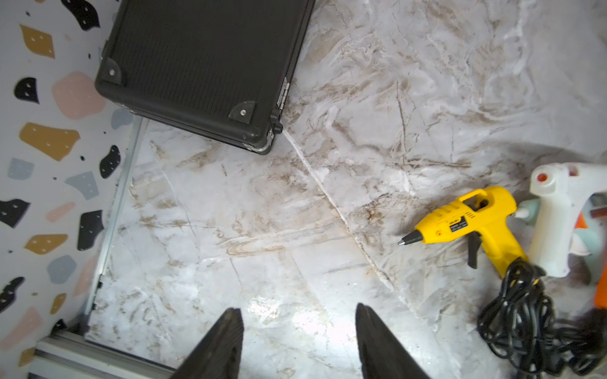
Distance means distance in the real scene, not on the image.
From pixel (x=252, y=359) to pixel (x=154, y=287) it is 15.7 cm.
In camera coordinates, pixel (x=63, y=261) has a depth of 29.7 cm.
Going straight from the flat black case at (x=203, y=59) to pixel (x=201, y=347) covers 26.3 cm.
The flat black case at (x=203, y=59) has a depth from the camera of 23.6 cm.
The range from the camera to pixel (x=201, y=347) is 7.1 cm.
